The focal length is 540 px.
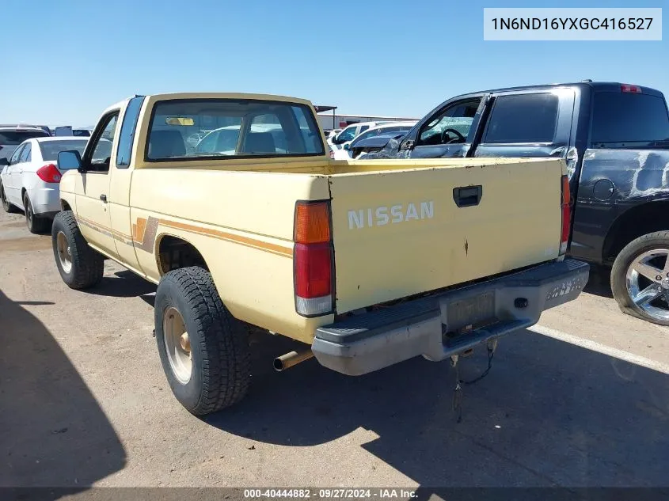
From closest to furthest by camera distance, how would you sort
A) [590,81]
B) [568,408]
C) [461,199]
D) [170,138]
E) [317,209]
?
[317,209] → [461,199] → [568,408] → [170,138] → [590,81]

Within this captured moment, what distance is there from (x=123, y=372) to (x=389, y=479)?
2.15 m

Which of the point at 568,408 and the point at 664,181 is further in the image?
the point at 664,181

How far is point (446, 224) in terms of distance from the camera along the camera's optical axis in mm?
2709

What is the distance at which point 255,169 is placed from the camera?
417 cm

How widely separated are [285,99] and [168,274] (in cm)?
202

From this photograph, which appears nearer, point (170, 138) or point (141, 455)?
point (141, 455)

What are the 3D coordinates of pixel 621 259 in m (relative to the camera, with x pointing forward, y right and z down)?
(4.72, 2.52, 0.08)

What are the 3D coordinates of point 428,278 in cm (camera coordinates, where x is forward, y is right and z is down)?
(271, 47, 14)

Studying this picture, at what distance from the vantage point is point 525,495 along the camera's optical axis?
2.52m

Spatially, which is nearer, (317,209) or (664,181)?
(317,209)

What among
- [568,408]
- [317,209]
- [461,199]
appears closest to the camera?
[317,209]

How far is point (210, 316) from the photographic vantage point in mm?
2936

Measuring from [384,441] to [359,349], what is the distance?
94 cm

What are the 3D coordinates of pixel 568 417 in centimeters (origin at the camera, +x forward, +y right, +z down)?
(319, 139, 99)

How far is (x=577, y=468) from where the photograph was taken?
2.71 meters

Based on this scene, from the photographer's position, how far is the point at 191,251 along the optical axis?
373 cm

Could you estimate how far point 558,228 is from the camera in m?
3.34

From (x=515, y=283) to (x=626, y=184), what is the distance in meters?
2.27

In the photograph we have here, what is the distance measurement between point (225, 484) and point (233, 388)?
0.55 m

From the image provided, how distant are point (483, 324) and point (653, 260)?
2.71 m

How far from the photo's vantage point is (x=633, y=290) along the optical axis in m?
4.75

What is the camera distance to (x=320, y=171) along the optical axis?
4.63m
